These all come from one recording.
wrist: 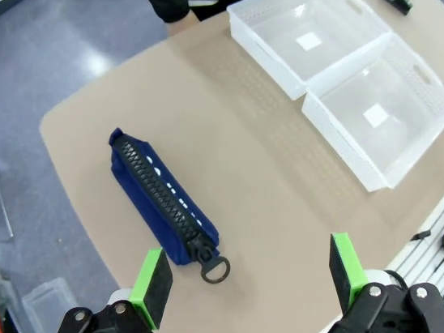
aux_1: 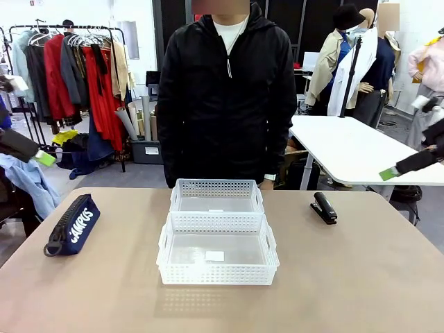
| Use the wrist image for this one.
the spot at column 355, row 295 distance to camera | 0.096 metres |
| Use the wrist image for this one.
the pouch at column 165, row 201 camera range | 0.363 metres |
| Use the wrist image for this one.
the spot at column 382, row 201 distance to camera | 0.469 metres |
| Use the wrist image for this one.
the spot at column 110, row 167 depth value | 0.471 metres |
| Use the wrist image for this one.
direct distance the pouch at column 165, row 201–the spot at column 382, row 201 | 0.373 metres |
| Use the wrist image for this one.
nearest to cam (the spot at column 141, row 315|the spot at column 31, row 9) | the spot at column 141, row 315 |
